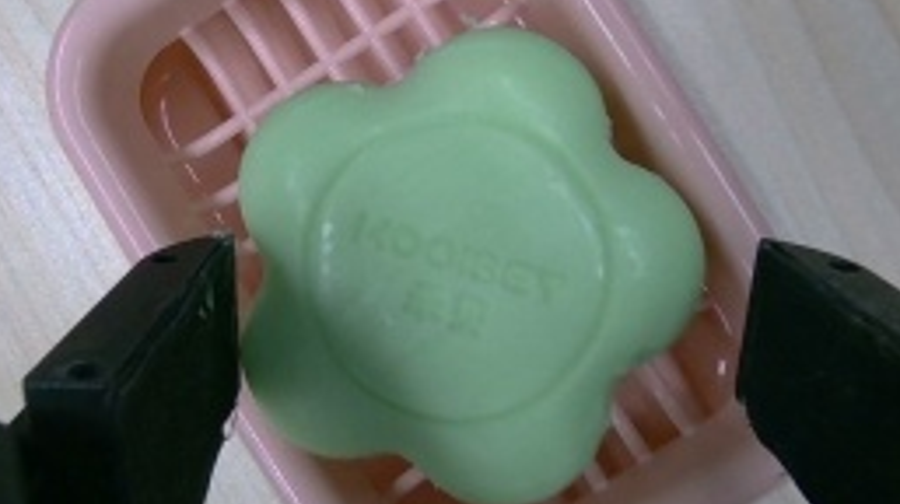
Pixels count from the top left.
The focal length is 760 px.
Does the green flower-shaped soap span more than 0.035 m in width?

Yes

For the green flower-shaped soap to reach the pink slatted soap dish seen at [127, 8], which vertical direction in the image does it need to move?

up

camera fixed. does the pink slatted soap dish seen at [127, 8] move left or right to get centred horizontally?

right

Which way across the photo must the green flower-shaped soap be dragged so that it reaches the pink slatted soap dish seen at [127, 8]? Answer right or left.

left

